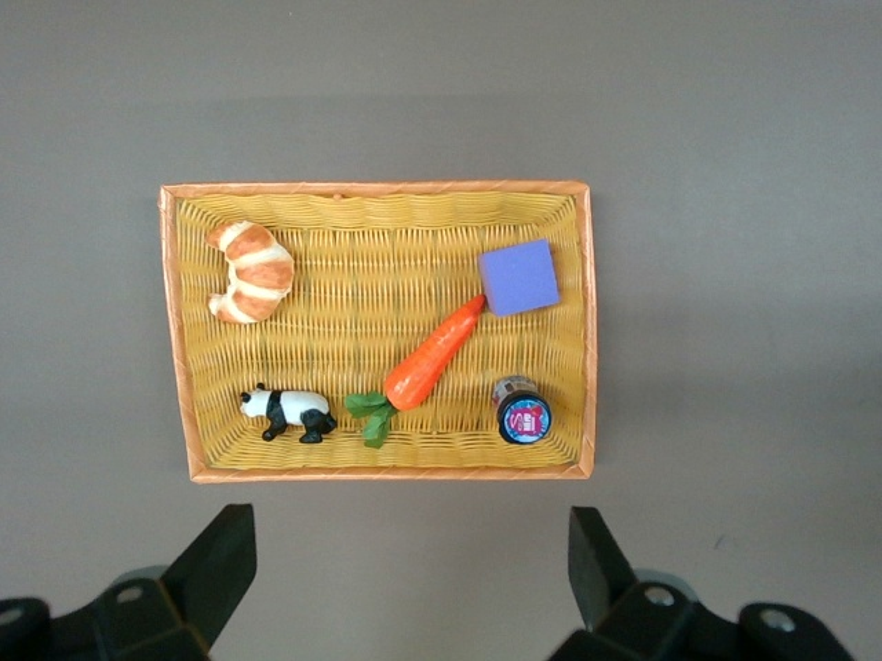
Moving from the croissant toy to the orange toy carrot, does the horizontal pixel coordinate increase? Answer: Yes.
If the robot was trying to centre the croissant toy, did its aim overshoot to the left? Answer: No.
